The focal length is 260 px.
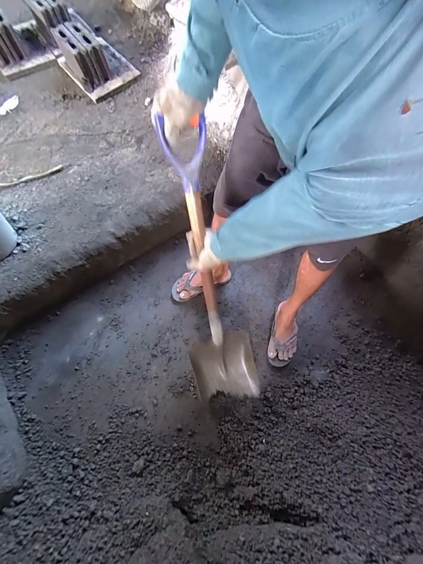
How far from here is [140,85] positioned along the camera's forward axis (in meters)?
1.335

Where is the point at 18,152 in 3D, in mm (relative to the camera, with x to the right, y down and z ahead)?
(-897, -601, 1199)

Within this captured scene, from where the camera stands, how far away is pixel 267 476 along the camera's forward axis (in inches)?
31.97

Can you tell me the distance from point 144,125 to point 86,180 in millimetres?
399

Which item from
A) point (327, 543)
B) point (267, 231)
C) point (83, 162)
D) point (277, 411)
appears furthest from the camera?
point (83, 162)

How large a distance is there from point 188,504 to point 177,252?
0.902m

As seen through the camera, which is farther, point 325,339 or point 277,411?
point 325,339

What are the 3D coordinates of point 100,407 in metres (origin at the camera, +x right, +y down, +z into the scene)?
(-0.399, 0.455, 0.934)

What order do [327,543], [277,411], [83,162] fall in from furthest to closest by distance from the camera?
1. [83,162]
2. [277,411]
3. [327,543]

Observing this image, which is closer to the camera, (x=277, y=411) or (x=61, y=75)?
(x=277, y=411)

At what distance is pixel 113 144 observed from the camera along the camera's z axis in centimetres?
122.7

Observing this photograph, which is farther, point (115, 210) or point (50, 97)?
point (50, 97)

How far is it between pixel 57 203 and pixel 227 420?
3.553 ft

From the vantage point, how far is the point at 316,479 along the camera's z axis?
0.783 m

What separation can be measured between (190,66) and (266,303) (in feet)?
2.788

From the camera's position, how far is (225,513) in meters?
0.773

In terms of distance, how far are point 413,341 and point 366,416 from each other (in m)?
0.415

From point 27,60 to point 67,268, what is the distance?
1.282 metres

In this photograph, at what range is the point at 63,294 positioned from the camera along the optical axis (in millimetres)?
1012

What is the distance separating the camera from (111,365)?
0.996 metres

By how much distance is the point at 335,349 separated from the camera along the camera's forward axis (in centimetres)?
105.6

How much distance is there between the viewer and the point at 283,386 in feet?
3.281

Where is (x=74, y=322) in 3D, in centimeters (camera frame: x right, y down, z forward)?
(-55.8, 16.5, 105.6)
